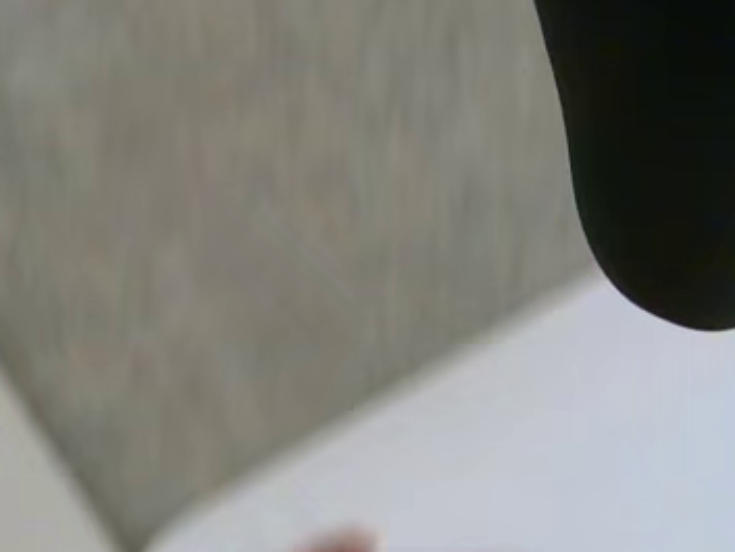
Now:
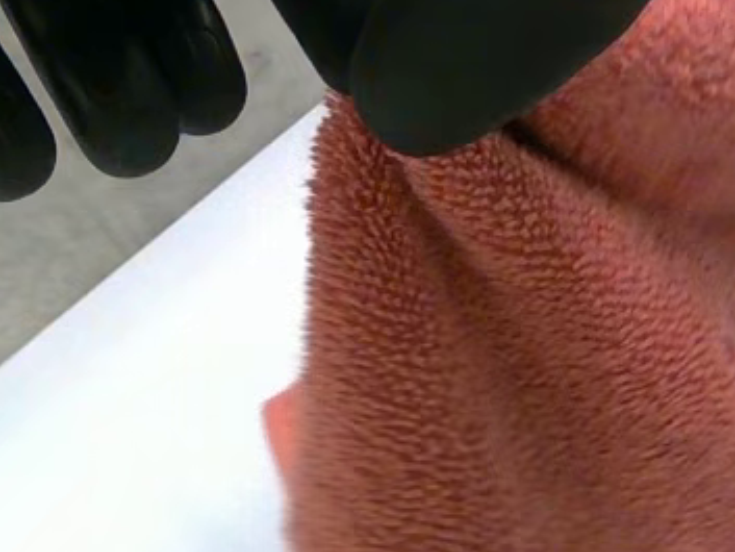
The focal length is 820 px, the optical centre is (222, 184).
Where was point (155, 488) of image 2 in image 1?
out of view
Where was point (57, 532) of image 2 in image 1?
out of view
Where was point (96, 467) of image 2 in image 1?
out of view
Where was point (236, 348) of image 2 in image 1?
out of view
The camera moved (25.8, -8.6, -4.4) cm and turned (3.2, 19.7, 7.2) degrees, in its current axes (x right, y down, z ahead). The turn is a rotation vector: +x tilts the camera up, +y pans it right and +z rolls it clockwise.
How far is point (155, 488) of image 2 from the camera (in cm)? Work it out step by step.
Match in image 1: out of view, so can't triangulate
Depth ~ 38.9 cm
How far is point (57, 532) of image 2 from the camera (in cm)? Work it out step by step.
Match in image 1: out of view, so can't triangulate
Depth ~ 40.6 cm
